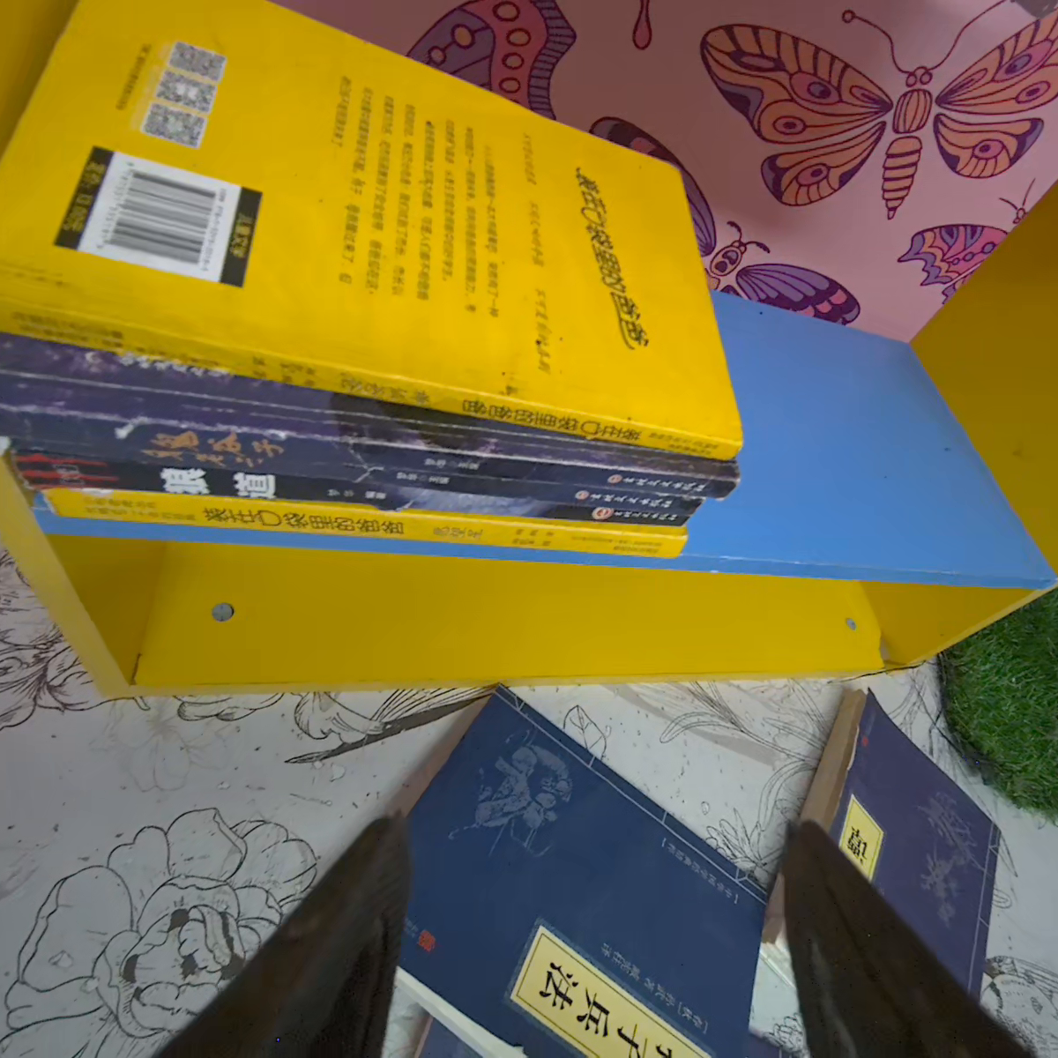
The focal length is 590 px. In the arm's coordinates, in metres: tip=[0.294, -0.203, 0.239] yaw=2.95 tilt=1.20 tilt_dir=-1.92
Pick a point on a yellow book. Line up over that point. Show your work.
Yellow book: at (349, 230)
Going straight down, the gripper lands at: (401, 977)
Gap right in the picture ~ -0.076 m
Gap up in the picture ~ 0.148 m
Picture right, in the arm's axes = (cos(yaw), sin(yaw)) = (cos(2.95), sin(2.95)) = (-0.982, 0.190)
Picture up, in the arm's axes = (-sin(yaw), cos(yaw)) = (-0.190, -0.982)
Move = gap right * picture right + gap up * picture up = -0.076 * (-0.982, 0.190) + 0.148 * (-0.190, -0.982) = (0.047, -0.160) m
Goal = tip + move = (0.294, -0.203) + (0.047, -0.160) = (0.341, -0.363) m
Distance to move = sqrt(0.047**2 + (-0.160)**2) = 0.167 m
Lined up already (within 0.02 m)? 0.167 >= 0.02, so no
